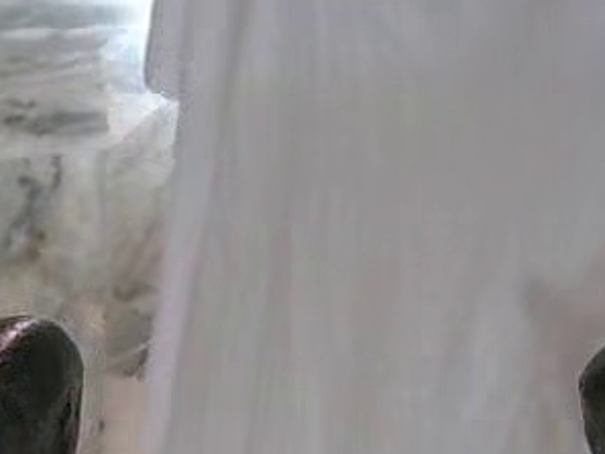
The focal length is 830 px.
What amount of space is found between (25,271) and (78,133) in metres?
0.295

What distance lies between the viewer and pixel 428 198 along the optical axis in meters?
0.405

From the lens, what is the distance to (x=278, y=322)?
493mm

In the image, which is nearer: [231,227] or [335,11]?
[335,11]

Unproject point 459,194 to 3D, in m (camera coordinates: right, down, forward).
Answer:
(0.074, -0.015, 0.393)

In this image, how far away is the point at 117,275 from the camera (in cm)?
104.7

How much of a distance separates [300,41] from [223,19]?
0.051 m

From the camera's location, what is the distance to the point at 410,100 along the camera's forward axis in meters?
0.397

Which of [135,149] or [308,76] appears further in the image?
[135,149]

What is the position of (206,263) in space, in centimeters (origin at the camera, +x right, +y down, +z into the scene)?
(-6.0, 2.4, 51.7)

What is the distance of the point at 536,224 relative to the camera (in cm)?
37.2

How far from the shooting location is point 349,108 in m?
0.421

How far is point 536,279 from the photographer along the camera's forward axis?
384 millimetres

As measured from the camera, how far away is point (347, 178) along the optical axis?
0.433 m

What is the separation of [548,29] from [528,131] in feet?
0.142

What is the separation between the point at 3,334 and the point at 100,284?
974 millimetres

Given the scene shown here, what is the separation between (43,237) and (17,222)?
50 millimetres

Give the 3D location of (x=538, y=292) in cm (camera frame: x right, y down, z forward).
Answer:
(11.1, 3.1, 38.6)

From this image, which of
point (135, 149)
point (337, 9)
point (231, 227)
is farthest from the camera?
point (135, 149)

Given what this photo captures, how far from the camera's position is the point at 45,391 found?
0.282 ft

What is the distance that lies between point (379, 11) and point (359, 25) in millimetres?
14

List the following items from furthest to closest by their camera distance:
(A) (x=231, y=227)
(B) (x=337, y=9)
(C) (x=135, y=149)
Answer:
1. (C) (x=135, y=149)
2. (A) (x=231, y=227)
3. (B) (x=337, y=9)
